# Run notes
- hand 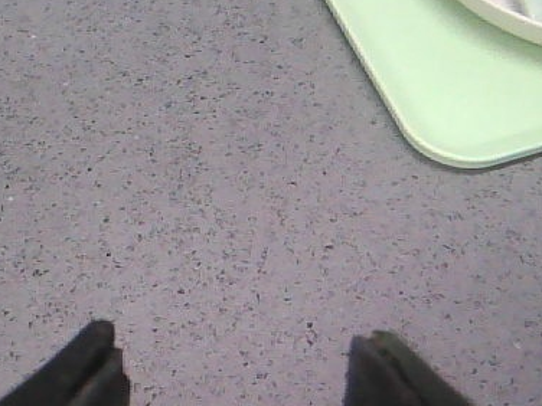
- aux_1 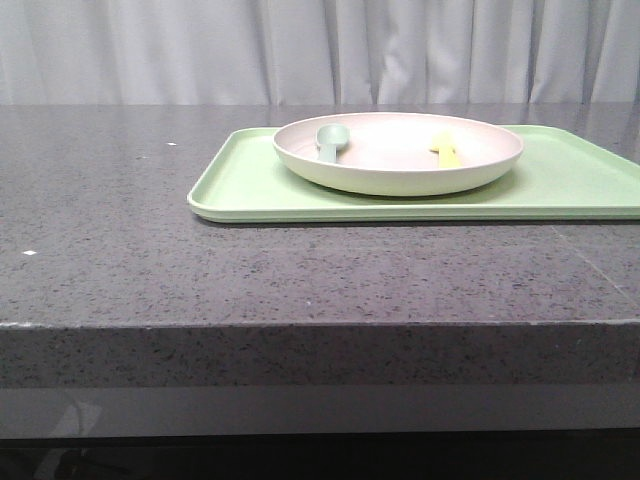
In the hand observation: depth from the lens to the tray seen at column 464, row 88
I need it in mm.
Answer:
391 mm
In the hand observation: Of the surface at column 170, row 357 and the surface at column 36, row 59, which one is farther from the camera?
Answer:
the surface at column 36, row 59
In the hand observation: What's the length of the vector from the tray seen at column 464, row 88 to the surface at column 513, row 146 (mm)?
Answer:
46 mm
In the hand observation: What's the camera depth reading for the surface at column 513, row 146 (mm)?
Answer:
365 mm
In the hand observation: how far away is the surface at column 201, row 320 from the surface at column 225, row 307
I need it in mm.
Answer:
12 mm
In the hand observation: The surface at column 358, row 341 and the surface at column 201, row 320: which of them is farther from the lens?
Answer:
the surface at column 201, row 320
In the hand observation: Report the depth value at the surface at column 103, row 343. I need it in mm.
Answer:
106 mm
